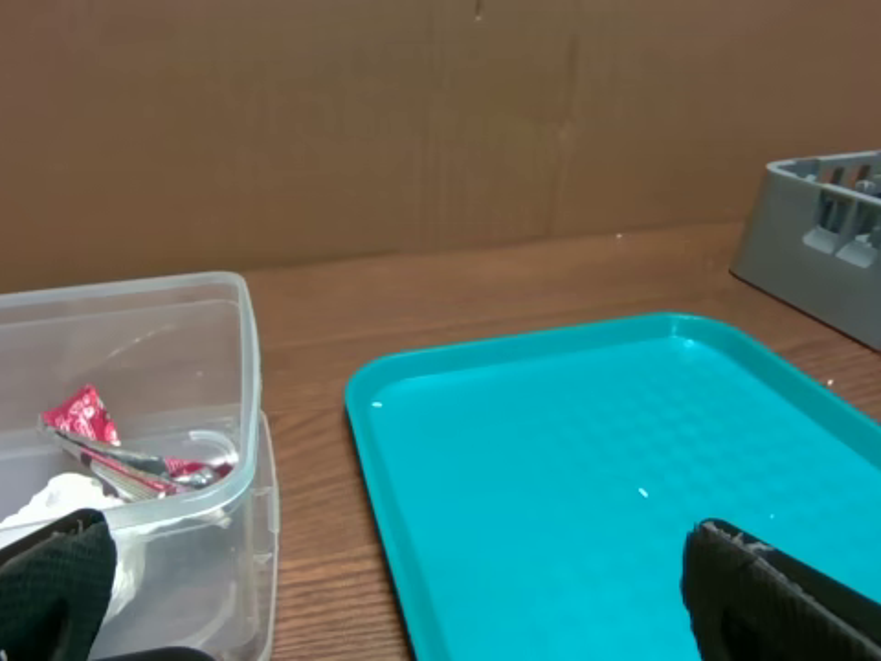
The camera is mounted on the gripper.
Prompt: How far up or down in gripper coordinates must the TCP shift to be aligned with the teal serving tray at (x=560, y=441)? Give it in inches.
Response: down: 5.9

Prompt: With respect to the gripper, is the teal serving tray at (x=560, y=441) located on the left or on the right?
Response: right

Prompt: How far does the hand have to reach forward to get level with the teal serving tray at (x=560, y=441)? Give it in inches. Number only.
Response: 9.0

